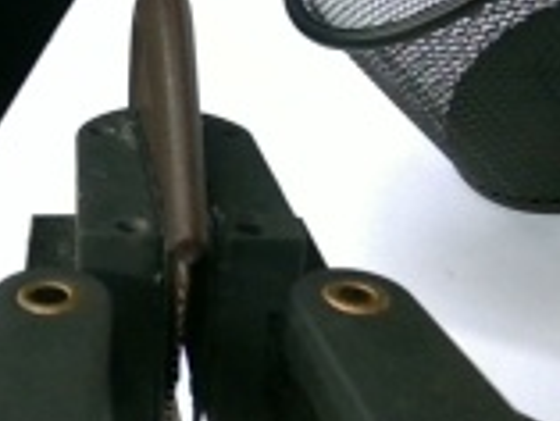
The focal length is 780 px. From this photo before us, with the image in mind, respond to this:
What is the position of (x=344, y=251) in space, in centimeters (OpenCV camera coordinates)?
(2.2, 1.5, 30.7)

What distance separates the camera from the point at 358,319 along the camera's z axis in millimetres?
74

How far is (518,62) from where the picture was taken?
0.694 feet

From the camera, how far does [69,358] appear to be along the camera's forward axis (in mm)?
62

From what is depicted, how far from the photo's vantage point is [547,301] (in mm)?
254

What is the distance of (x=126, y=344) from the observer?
0.264 feet

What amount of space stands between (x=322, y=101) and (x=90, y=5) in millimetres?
285

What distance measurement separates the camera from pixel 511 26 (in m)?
0.201

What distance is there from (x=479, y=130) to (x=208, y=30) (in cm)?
24.4

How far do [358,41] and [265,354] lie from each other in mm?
138

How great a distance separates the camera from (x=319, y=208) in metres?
0.325

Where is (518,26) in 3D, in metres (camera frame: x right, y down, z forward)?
(0.056, -0.045, 0.202)

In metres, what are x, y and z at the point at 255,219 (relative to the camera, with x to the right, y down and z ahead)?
(-0.003, 0.001, 0.085)

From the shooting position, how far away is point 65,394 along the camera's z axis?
5.9 centimetres

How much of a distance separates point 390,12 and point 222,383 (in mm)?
197

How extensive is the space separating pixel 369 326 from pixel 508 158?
18.3 cm

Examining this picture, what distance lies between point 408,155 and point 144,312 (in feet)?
0.794

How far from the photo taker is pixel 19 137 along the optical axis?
533 millimetres
